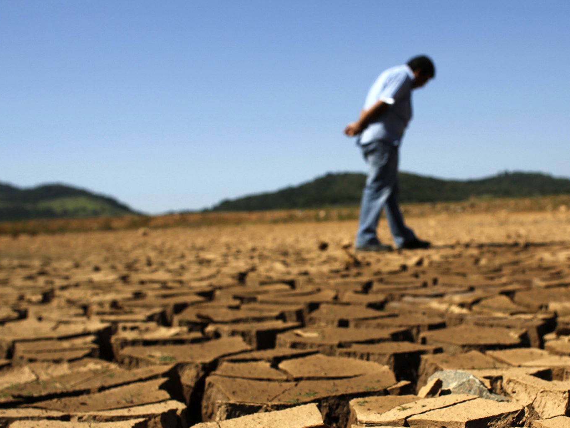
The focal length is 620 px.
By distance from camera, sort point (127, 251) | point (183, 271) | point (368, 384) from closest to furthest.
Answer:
1. point (368, 384)
2. point (183, 271)
3. point (127, 251)

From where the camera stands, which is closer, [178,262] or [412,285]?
[412,285]

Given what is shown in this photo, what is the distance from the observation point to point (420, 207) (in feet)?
53.5

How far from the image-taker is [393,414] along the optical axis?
147cm

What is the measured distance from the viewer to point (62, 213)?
4309cm

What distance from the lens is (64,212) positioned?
4428cm

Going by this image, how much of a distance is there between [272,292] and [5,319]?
126 cm

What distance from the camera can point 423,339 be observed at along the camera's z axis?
2.25 meters

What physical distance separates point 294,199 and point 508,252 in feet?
58.3

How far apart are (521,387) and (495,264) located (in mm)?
2828

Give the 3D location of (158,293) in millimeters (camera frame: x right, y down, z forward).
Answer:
(-697, 449, 3628)

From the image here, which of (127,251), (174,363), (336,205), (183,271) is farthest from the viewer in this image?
(336,205)

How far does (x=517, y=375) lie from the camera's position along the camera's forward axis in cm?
168

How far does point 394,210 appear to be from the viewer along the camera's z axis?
550 cm

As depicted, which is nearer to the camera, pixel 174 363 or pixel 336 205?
pixel 174 363

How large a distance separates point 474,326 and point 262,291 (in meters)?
1.42

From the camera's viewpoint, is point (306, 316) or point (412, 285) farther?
point (412, 285)

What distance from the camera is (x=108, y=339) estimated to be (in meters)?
2.65

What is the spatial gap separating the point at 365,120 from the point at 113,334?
3163 millimetres

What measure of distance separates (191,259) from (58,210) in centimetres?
4321

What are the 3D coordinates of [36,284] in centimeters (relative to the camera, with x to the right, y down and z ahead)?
(-165, 48, 448)

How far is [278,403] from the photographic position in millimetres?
1660

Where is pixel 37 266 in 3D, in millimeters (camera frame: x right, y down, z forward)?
(-2241, 497, 6111)
